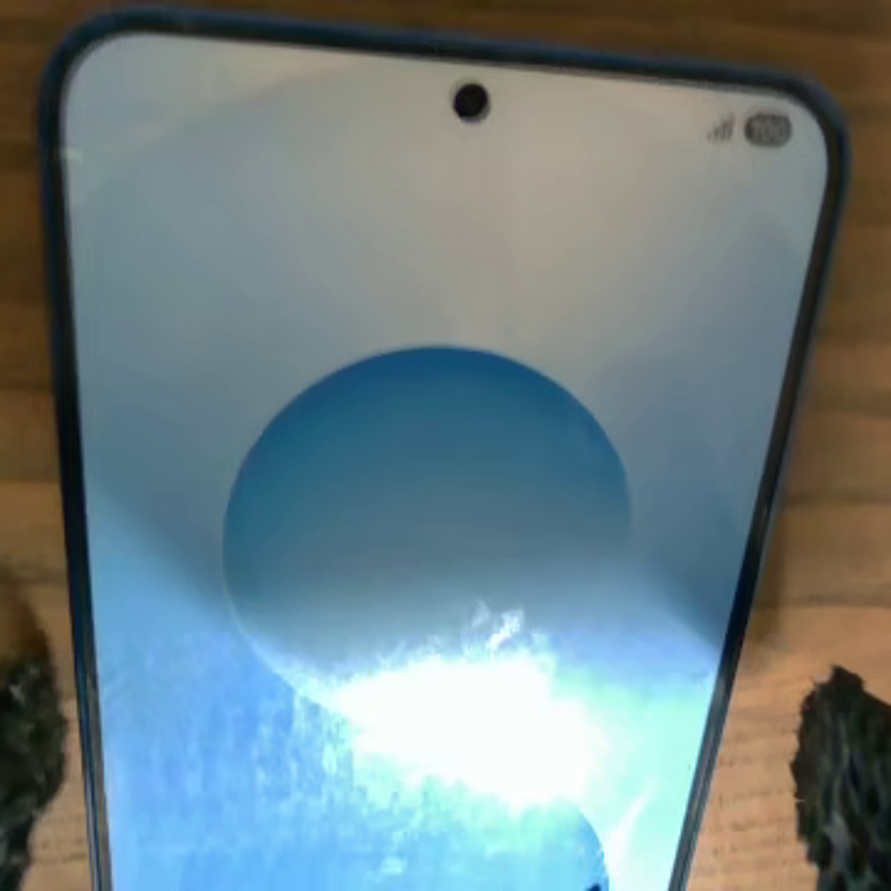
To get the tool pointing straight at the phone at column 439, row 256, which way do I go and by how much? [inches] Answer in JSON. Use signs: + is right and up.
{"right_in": 0.1, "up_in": 2.1}
